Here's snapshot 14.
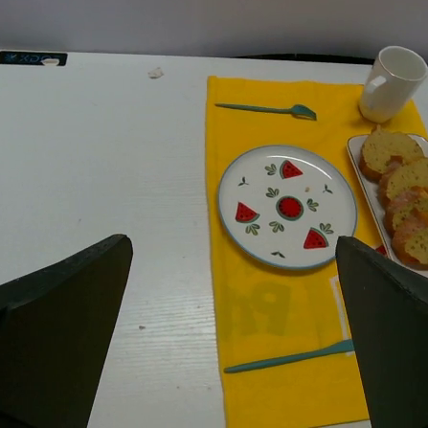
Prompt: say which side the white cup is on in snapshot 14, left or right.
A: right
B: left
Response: A

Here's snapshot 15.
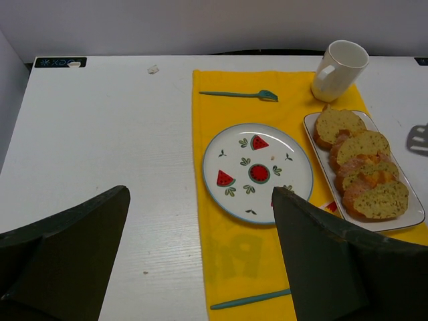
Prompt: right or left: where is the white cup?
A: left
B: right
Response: B

